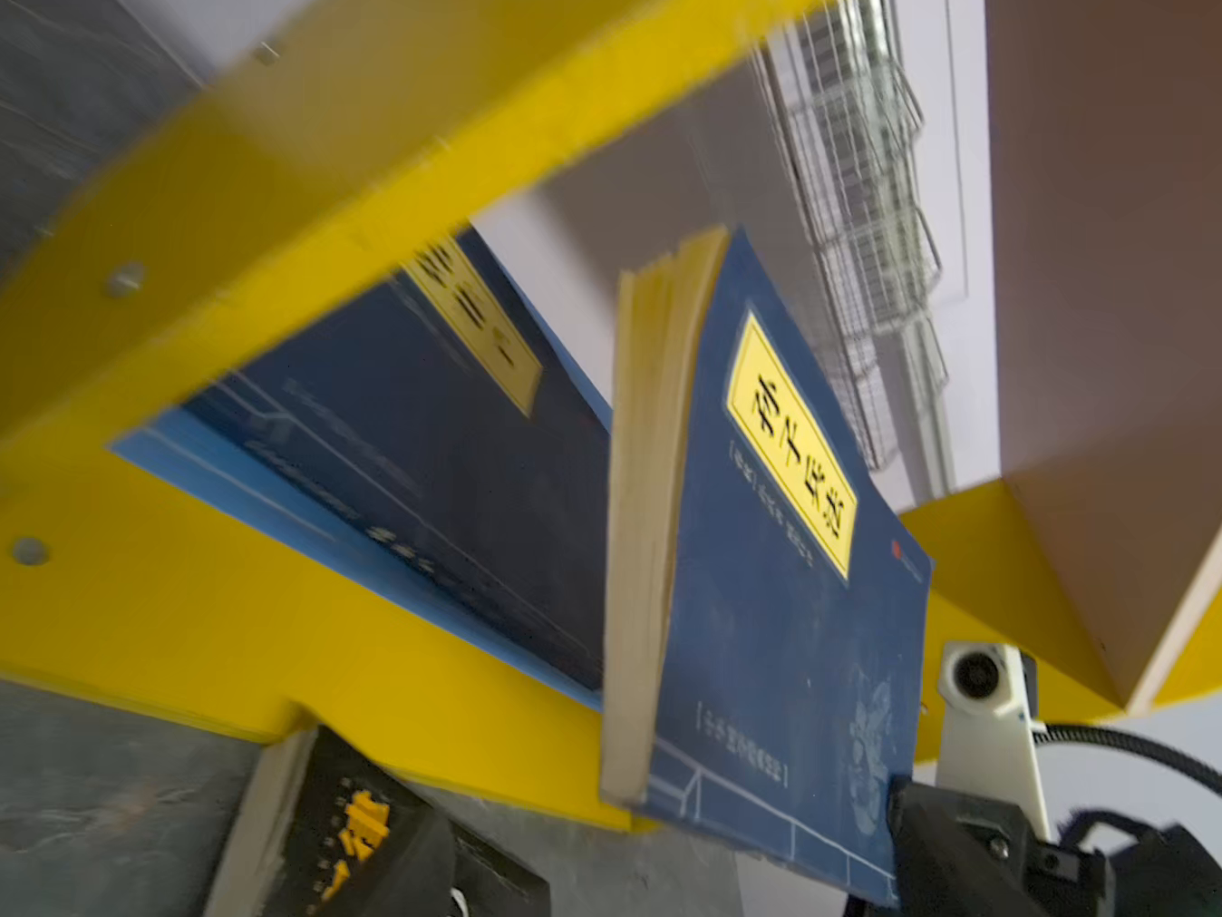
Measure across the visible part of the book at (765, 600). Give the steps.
Actual span ~ 12.4 cm
Endpoints: (752, 849), (781, 303)
Apparent span = sqrt((781 - 752)**2 + (849 - 303)**2) = 547 px
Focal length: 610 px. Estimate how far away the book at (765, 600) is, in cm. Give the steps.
Distance from the camera = focal length * actual span / apparent span = 610 * 12.4 / 547 = 13.8 cm
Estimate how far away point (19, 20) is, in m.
0.281
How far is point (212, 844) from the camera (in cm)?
24.5
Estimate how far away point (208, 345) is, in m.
0.115
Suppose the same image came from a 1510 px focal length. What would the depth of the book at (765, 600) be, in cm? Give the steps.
Distance from the camera = focal length * actual span / apparent span = 1510 * 12.4 / 547 = 34.2 cm
